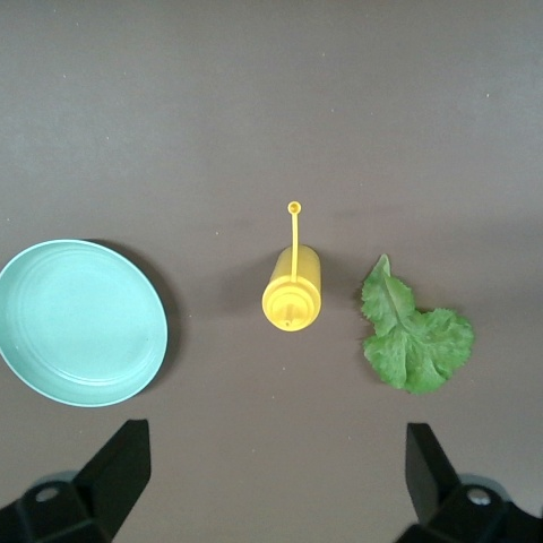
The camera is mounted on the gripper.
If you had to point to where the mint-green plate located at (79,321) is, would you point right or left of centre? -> Left
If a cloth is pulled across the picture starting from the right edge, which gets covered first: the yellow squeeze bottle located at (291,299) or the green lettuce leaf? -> The green lettuce leaf
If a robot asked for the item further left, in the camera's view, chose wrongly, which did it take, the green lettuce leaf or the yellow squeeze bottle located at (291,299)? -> The green lettuce leaf
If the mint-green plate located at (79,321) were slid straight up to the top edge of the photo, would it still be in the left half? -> Yes
